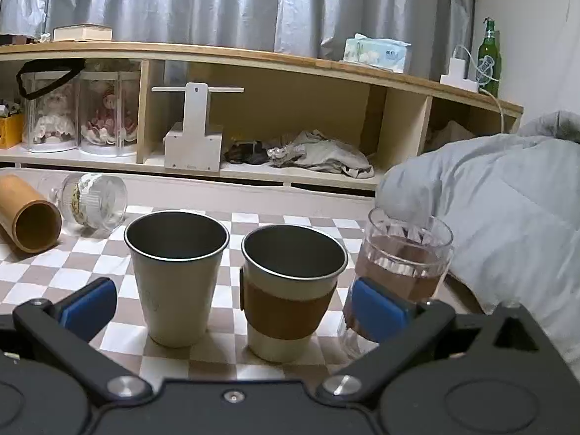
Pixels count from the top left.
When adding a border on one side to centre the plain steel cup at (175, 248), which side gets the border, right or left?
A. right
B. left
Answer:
B
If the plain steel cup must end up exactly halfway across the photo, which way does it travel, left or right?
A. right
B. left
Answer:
A
